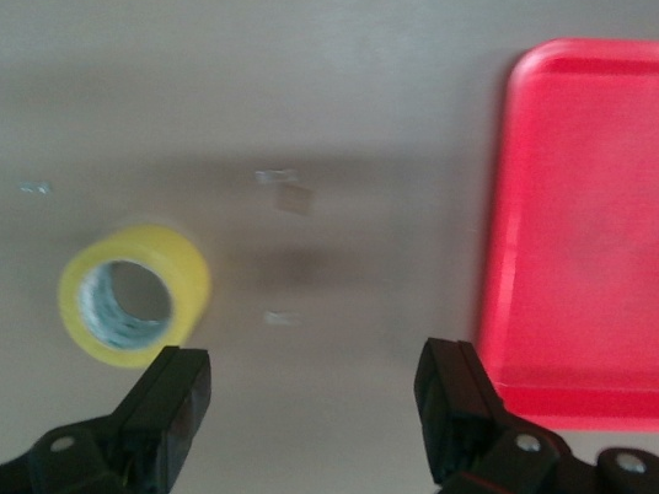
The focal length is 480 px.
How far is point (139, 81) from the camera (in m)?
0.384
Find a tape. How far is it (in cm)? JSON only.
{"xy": [137, 295], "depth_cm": 42.7}
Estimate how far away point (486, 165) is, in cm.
39.5
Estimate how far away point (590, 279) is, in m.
0.416
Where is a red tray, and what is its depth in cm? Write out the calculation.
Pixel: (615, 226)
Edge pixels: (607, 39), (607, 430)
Span in pixels = 430 - 39 = 391 px
Physical span ~ 33.4 cm
Distance from the camera = focal length * physical span / span in pixels = 480 * 33.4 / 391 = 41.0 cm
